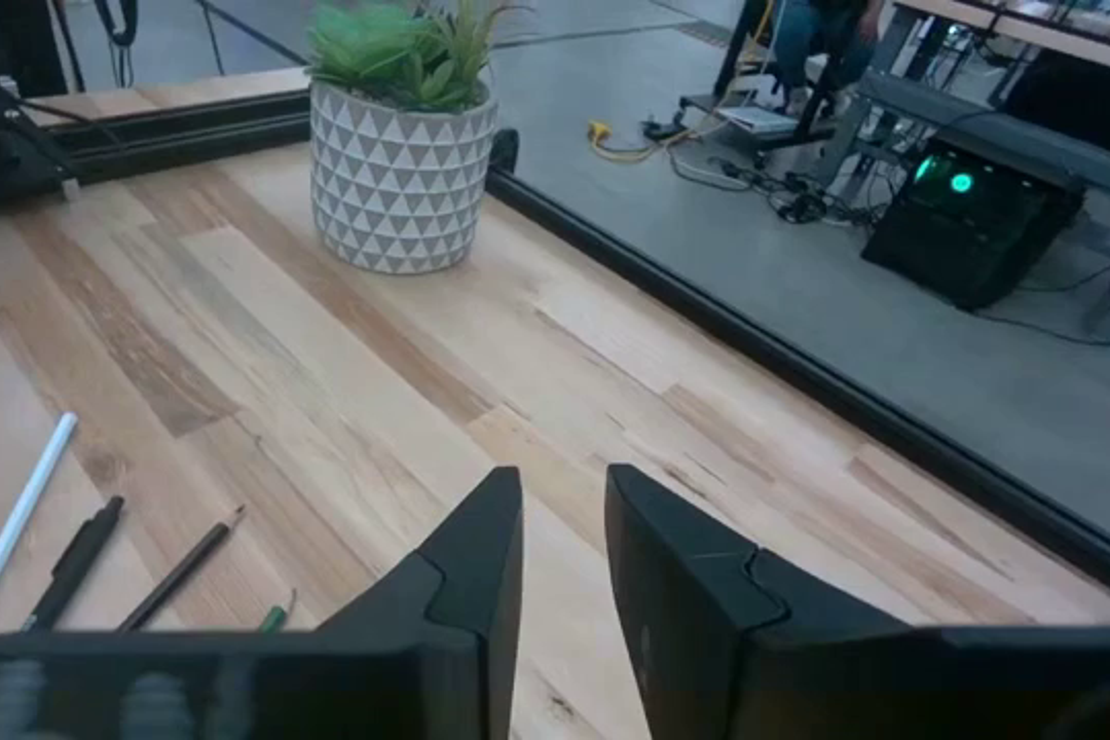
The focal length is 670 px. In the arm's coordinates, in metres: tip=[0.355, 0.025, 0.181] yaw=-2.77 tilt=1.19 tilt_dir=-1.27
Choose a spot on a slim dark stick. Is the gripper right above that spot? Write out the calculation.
Slim dark stick: at (216, 535)
Spot straight below the gripper: below the picture
Error right in the picture ≈ -0.111 m
Error up in the picture ≈ 0.113 m
Picture right, in the arm's axes = (cos(yaw), sin(yaw)) = (cos(-2.77), sin(-2.77)) = (-0.932, -0.363)
Picture up, in the arm's axes = (-sin(yaw), cos(yaw)) = (0.363, -0.932)
Move = error right * picture right + error up * picture up = -0.111 * (-0.932, -0.363) + 0.113 * (0.363, -0.932) = (0.144, -0.065) m
Target = tip + move = (0.355, 0.025) + (0.144, -0.065) = (0.499, -0.040) m
Length of the move = sqrt(0.144^2 + (-0.065)^2) = 0.158 m
Lined up (within 0.02 m)? 0.158 >= 0.02, so no
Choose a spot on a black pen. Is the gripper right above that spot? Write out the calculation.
Black pen: at (75, 564)
Spot straight below the gripper: below the picture
Error right in the picture ≈ -0.165 m
Error up in the picture ≈ 0.090 m
Picture right, in the arm's axes = (cos(yaw), sin(yaw)) = (cos(-2.77), sin(-2.77)) = (-0.932, -0.363)
Picture up, in the arm's axes = (-sin(yaw), cos(yaw)) = (0.363, -0.932)
Move = error right * picture right + error up * picture up = -0.165 * (-0.932, -0.363) + 0.090 * (0.363, -0.932) = (0.186, -0.024) m
Target = tip + move = (0.355, 0.025) + (0.186, -0.024) = (0.541, 0.001) m
Length of the move = sqrt(0.186^2 + (-0.024)^2) = 0.188 m
Lined up (within 0.02 m)? 0.188 >= 0.02, so no
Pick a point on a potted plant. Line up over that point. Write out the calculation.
Potted plant: at (403, 105)
Spot straight below the gripper: below the picture
Error right in the picture ≈ -0.059 m
Error up in the picture ≈ 0.378 m
Picture right, in the arm's axes = (cos(yaw), sin(yaw)) = (cos(-2.77), sin(-2.77)) = (-0.932, -0.363)
Picture up, in the arm's axes = (-sin(yaw), cos(yaw)) = (0.363, -0.932)
Move = error right * picture right + error up * picture up = -0.059 * (-0.932, -0.363) + 0.378 * (0.363, -0.932) = (0.192, -0.331) m
Target = tip + move = (0.355, 0.025) + (0.192, -0.331) = (0.547, -0.306) m
Length of the move = sqrt(0.192^2 + (-0.331)^2) = 0.383 m
Lined up already (within 0.02 m)? 0.383 >= 0.02, so no
